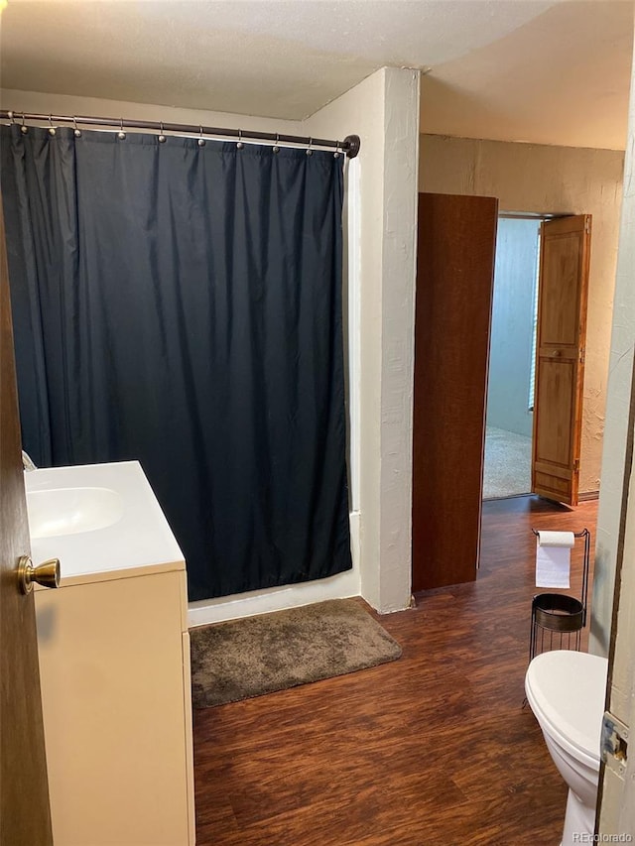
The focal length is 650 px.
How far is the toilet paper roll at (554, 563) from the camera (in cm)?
225.6
